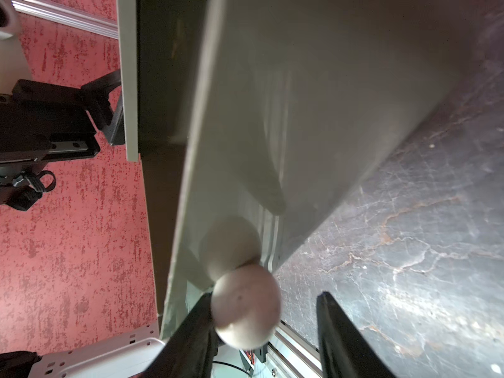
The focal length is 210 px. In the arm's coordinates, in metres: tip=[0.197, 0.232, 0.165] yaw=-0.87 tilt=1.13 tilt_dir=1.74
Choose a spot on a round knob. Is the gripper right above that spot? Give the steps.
Round knob: at (246, 307)
Going straight down, the gripper lands at: (435, 255)
Gap right in the picture ≈ 0.011 m (measured in the arm's xy plane; from this camera angle, the point appears left of the landing spot)
Gap up in the picture ≈ 0.007 m (measured in the arm's xy plane; from this camera angle, the point appears below the landing spot)
Picture right, in the arm's axes = (cos(yaw), sin(yaw)) = (cos(-0.87), sin(-0.87)) = (0.645, -0.764)
Picture up, in the arm's axes = (-sin(yaw), cos(yaw)) = (0.764, 0.645)
Move = gap right · picture right + gap up · picture up = 0.011 · (0.645, -0.764) + 0.007 · (0.764, 0.645) = (0.012, -0.004) m
New position = tip + move = (0.197, 0.232) + (0.012, -0.004) = (0.209, 0.228) m
Length of the move = √(0.012² + (-0.004)²) = 0.013 m
Lined up (within 0.02 m)? 0.013 < 0.02, so yes
